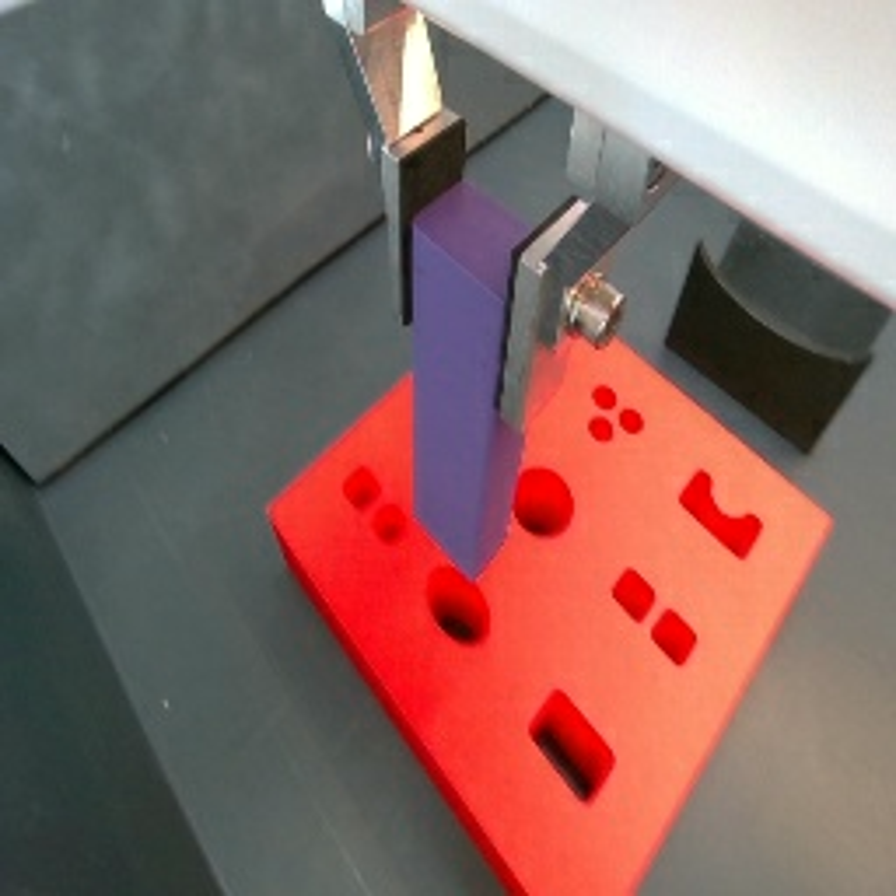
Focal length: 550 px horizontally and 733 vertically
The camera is 315 mm above the tabletop.
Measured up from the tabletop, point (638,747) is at 49 mm.
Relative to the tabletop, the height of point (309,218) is 29 mm.
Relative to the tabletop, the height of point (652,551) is 49 mm.
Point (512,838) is 49 mm above the tabletop.
